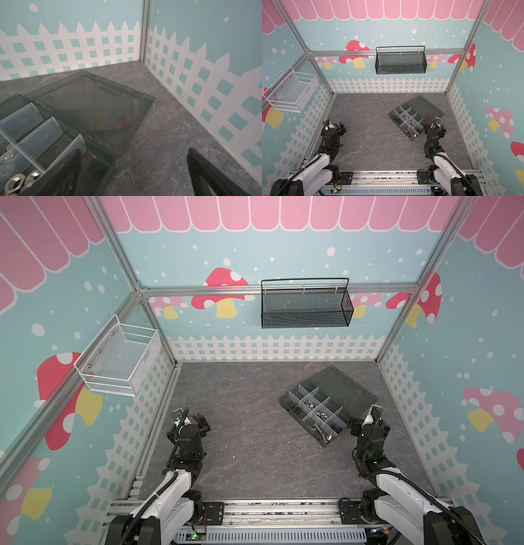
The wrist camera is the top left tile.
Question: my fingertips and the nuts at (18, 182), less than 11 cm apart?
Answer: No

